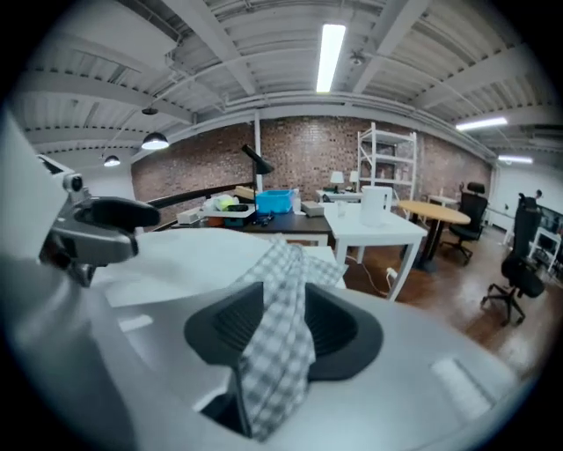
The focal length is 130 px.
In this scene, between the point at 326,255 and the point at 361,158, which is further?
the point at 361,158

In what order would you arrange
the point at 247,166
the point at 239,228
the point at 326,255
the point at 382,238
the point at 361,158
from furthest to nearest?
1. the point at 247,166
2. the point at 361,158
3. the point at 239,228
4. the point at 382,238
5. the point at 326,255

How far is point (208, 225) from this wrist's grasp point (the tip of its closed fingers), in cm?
97.3

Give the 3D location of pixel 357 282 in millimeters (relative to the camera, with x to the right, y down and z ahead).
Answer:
(790, 667, 1222)

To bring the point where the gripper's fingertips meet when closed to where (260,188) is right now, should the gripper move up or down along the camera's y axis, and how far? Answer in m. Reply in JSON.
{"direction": "up", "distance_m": 0.741}

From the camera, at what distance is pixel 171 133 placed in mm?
2858

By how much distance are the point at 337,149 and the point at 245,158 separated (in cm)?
201.8

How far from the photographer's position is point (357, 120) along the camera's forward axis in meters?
2.21

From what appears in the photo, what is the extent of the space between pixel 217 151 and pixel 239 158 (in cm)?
65.2

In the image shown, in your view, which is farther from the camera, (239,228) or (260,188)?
(260,188)

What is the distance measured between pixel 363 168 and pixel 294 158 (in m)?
1.50

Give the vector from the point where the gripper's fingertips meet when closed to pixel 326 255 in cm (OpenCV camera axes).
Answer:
(17.0, 8.3, 36.4)

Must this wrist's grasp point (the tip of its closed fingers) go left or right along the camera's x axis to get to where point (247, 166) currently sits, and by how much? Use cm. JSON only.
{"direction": "left", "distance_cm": 80.5}

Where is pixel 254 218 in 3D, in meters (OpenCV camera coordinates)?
(-0.203, -0.010, 0.938)

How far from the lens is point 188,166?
3096mm

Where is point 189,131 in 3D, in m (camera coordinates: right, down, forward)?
(-2.522, -2.367, 2.760)

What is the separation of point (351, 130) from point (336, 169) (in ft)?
3.00

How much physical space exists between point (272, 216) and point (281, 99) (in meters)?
2.48

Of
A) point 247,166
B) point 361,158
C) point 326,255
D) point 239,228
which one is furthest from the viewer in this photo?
point 247,166

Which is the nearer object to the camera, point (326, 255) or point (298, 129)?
point (326, 255)

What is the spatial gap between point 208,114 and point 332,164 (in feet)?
11.13

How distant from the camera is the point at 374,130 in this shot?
171.0 centimetres

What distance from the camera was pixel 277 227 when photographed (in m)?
0.79

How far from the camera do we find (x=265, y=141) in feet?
8.72

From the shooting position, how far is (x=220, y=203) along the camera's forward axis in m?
0.82

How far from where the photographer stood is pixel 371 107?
79.96 inches

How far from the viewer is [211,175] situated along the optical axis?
307.7cm
